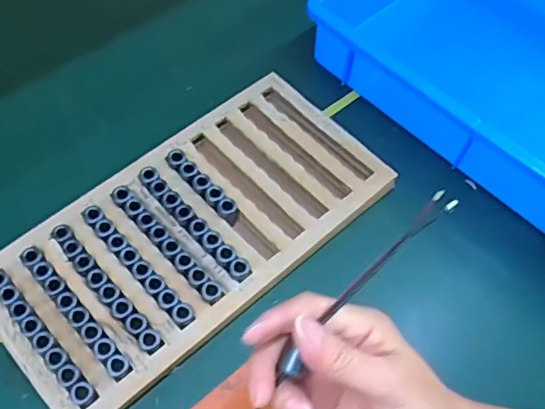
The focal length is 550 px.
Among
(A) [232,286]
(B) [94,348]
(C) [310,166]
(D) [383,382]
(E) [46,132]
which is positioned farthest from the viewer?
(E) [46,132]

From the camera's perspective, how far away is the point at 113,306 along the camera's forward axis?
43.8cm

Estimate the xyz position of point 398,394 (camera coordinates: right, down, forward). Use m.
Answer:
(0.070, 0.106, 0.308)

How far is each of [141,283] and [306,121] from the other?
22.8 centimetres

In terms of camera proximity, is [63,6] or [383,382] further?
[63,6]

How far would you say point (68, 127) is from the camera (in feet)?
2.326

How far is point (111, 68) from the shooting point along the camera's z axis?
28.83 inches

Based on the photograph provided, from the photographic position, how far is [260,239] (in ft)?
1.634

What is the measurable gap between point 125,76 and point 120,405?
1.499ft

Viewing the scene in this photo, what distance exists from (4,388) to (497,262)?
0.438 metres

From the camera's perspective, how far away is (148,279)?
45.4 cm

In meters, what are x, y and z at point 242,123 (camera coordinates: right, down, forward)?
(-0.029, -0.079, 0.547)

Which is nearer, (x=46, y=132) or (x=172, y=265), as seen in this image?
(x=172, y=265)

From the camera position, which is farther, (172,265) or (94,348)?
(172,265)

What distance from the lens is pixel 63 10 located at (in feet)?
2.422

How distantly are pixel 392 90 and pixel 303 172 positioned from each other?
0.120 metres

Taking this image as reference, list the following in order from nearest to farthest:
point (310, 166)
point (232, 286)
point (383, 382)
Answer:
point (383, 382) → point (232, 286) → point (310, 166)

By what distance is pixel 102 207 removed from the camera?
1.594 ft

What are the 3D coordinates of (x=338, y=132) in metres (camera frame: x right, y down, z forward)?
(0.064, -0.070, 0.549)

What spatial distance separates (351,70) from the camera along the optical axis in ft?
1.881

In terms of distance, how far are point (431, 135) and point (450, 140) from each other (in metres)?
0.025

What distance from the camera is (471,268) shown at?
1.673 feet

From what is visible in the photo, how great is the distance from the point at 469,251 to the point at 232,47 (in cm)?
37.3
